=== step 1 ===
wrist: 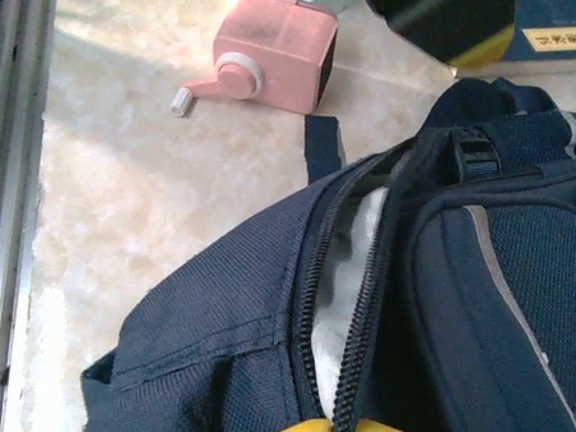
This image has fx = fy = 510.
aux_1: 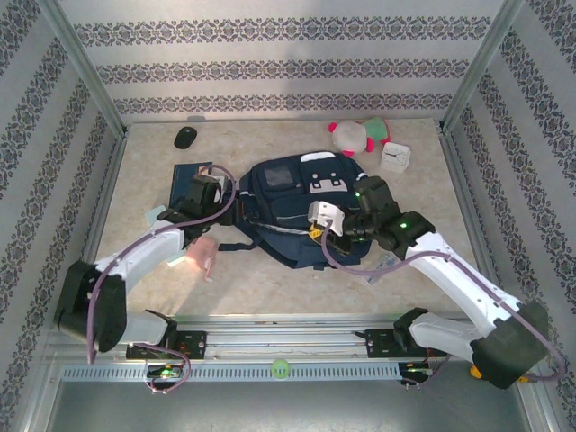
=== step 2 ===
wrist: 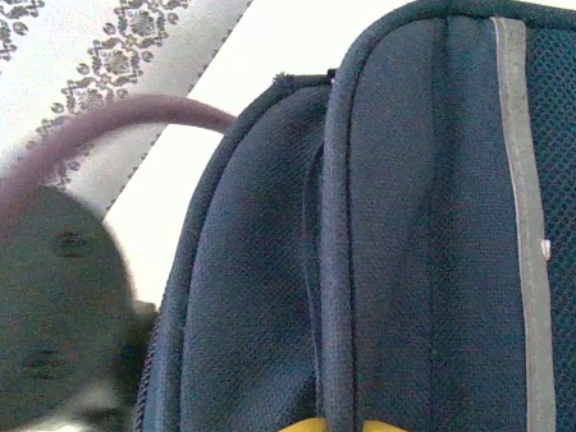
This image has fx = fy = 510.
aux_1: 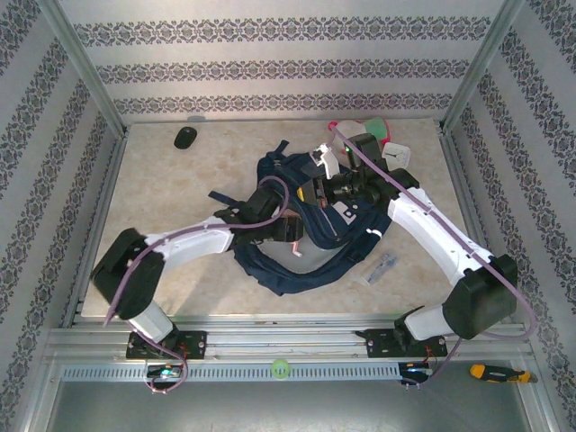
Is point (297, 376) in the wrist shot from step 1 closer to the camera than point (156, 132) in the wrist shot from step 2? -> yep
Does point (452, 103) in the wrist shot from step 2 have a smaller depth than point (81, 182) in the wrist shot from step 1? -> yep
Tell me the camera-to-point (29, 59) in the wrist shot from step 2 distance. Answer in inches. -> 24.9 inches
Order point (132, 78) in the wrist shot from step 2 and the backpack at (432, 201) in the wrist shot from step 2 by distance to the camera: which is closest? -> the backpack at (432, 201) in the wrist shot from step 2
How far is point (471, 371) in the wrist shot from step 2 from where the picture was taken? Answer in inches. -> 4.8 inches
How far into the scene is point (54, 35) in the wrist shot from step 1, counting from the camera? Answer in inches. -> 16.7 inches
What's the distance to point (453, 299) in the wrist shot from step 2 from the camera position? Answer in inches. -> 5.0 inches
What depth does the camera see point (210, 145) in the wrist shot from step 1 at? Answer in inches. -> 14.8 inches
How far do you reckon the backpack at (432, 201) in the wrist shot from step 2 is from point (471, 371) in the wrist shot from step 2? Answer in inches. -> 1.8 inches
